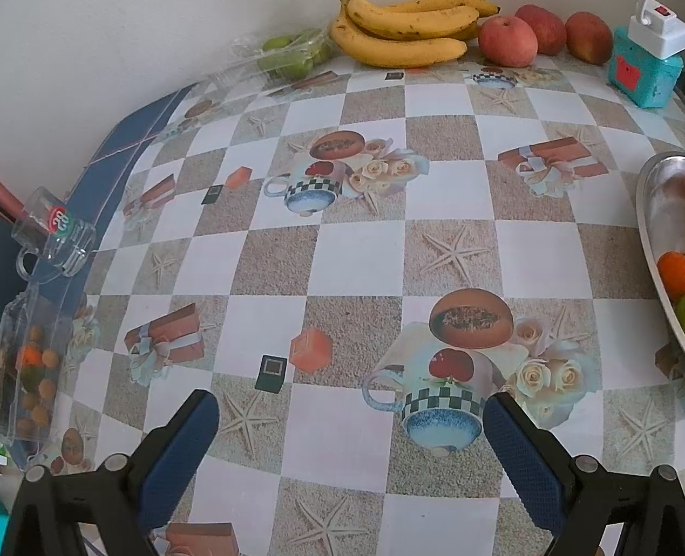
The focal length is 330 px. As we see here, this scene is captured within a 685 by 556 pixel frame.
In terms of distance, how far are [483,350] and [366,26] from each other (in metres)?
0.383

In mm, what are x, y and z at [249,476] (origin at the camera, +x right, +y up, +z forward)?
(-62, -129, 183)

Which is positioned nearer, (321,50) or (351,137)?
(351,137)

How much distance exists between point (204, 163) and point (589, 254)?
393 millimetres

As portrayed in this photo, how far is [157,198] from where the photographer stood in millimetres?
352

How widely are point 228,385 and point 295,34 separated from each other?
0.492 m

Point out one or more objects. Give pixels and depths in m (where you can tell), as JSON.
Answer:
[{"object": "checked tablecloth", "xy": [343, 252], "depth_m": 0.242}, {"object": "glass mug", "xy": [54, 235]}]

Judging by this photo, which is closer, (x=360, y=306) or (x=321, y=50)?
(x=360, y=306)

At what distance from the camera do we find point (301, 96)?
35.8cm

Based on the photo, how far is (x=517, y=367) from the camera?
173mm

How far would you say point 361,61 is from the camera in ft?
1.160

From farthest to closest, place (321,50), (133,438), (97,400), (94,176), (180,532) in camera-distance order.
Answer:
(94,176) → (321,50) → (97,400) → (133,438) → (180,532)

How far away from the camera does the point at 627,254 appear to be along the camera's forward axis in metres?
0.179

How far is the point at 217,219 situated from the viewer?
0.298 m

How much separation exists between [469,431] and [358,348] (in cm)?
8.6

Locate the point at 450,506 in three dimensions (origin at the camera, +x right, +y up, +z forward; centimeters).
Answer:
(6.1, -12.7, 14.6)

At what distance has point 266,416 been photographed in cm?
20.0

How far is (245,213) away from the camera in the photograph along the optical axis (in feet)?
0.955
